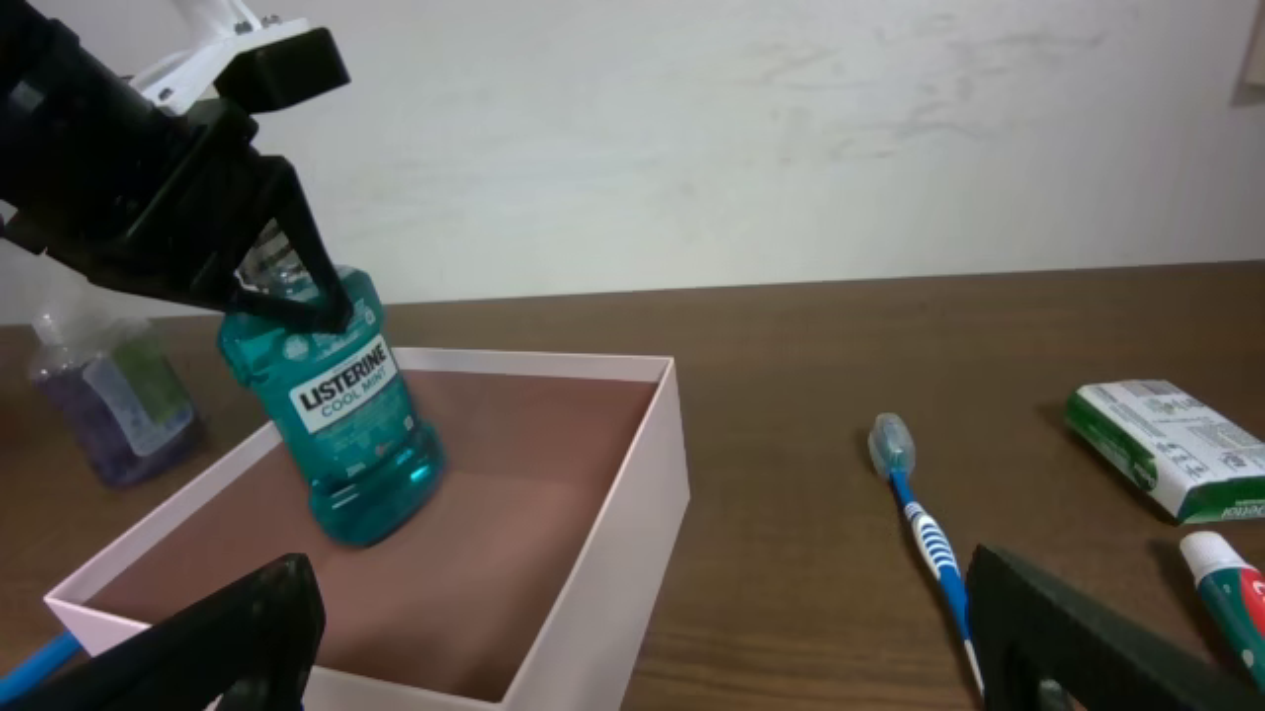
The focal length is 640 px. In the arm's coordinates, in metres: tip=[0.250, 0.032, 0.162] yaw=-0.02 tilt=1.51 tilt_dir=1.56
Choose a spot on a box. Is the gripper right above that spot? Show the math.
Box: at (1179, 451)
Where the gripper would land: below the image
Error right in the image ≈ 0.249 m
Error up in the image ≈ 0.182 m
Image right, in the arm's axes = (cos(yaw), sin(yaw)) = (cos(-0.02), sin(-0.02)) = (1.000, -0.020)
Image up, in the arm's axes = (-sin(yaw), cos(yaw)) = (0.020, 1.000)
Move = error right × image right + error up × image up = 0.249 × (1.000, -0.020) + 0.182 × (0.020, 1.000) = (0.253, 0.177) m
Goal = tip + move = (0.250, 0.032) + (0.253, 0.177) = (0.503, 0.209) m
Length of the move = √(0.253² + 0.177²) = 0.309 m
Lined up (within 0.02 m)? 0.309 ≥ 0.02, so no
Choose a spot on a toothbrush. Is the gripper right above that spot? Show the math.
Toothbrush: at (890, 435)
Where the gripper would land: below the image
Error right in the image ≈ 0.128 m
Error up in the image ≈ 0.228 m
Image right, in the arm's axes = (cos(yaw), sin(yaw)) = (cos(-0.02), sin(-0.02)) = (1.000, -0.020)
Image up, in the arm's axes = (-sin(yaw), cos(yaw)) = (0.020, 1.000)
Move = error right × image right + error up × image up = 0.128 × (1.000, -0.020) + 0.228 × (0.020, 1.000) = (0.133, 0.225) m
Goal = tip + move = (0.250, 0.032) + (0.133, 0.225) = (0.383, 0.257) m
Length of the move = √(0.133² + 0.225²) = 0.261 m
Lined up (within 0.02 m)? 0.261 ≥ 0.02, so no
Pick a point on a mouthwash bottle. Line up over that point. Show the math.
Mouthwash bottle: at (323, 376)
Where the gripper would land: below the image
Error right in the image ≈ -0.150 m
Error up in the image ≈ 0.188 m
Image right, in the arm's axes = (cos(yaw), sin(yaw)) = (cos(-0.02), sin(-0.02)) = (1.000, -0.020)
Image up, in the arm's axes = (-sin(yaw), cos(yaw)) = (0.020, 1.000)
Move = error right × image right + error up × image up = -0.150 × (1.000, -0.020) + 0.188 × (0.020, 1.000) = (-0.146, 0.191) m
Goal = tip + move = (0.250, 0.032) + (-0.146, 0.191) = (0.104, 0.223) m
Length of the move = √((-0.146)² + 0.191²) = 0.240 m
Lined up to begin with (within 0.02 m)? 0.240 ≥ 0.02, so no
